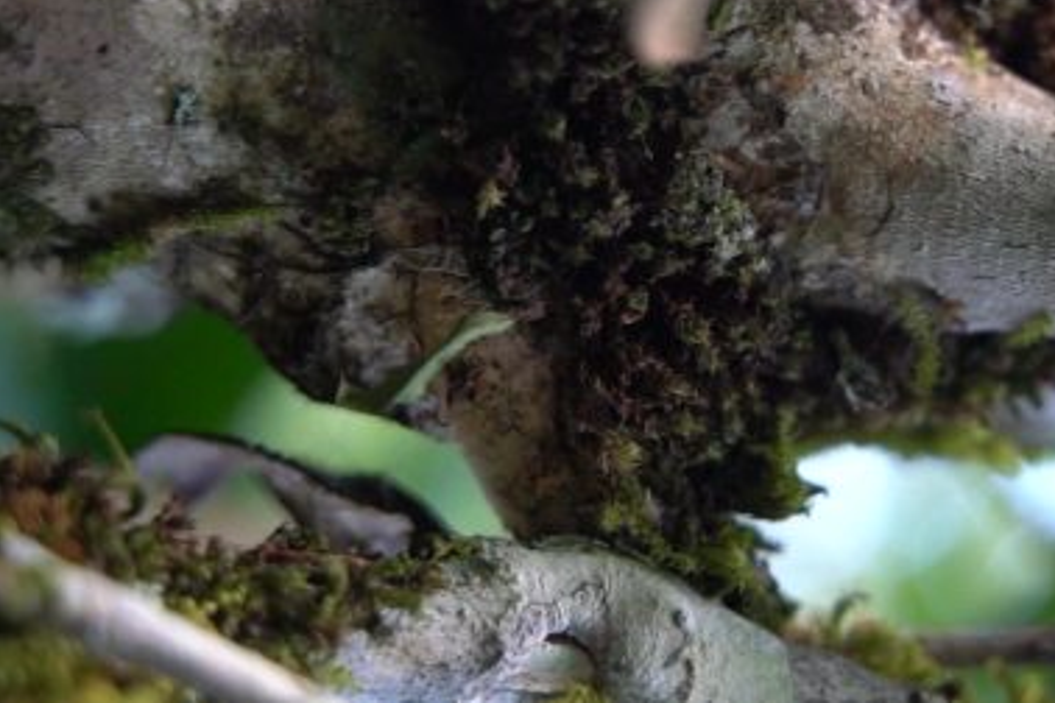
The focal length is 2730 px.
From the viewpoint of this photo, the sunlit leaf near x=428, y=366 is 274 mm away.
